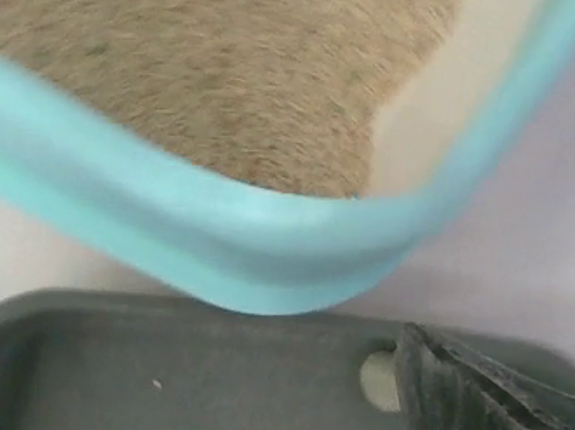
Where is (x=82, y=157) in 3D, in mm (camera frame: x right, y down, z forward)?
(-65, -18, 211)

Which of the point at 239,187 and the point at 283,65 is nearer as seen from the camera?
the point at 239,187

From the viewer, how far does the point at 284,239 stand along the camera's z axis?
0.708 feet

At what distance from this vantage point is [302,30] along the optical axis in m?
0.376

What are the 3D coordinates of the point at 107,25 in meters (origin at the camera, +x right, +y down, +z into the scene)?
(-0.092, -0.097, 0.346)

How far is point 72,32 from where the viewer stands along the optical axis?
13.37 inches

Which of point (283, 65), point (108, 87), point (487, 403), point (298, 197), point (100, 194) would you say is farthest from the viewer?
point (283, 65)

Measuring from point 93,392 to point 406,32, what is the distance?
0.260m

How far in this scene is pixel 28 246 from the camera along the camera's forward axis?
0.346m

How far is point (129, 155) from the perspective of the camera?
0.212 m

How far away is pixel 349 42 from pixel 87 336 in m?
0.213

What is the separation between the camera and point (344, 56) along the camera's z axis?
38.5 cm

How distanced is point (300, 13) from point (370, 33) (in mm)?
40

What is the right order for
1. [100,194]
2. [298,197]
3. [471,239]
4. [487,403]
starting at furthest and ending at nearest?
1. [471,239]
2. [100,194]
3. [298,197]
4. [487,403]

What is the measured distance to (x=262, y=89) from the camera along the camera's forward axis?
0.370 m

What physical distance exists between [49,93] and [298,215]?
0.085 meters

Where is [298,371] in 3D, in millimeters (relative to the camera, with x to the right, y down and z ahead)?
(6, 89, 387)

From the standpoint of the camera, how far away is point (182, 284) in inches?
10.94

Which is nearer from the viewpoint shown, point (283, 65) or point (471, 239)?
point (283, 65)

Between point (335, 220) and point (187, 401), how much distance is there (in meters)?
0.201

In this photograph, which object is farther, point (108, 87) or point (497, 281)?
point (497, 281)

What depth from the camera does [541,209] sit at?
1.412ft

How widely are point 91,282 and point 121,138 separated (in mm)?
166
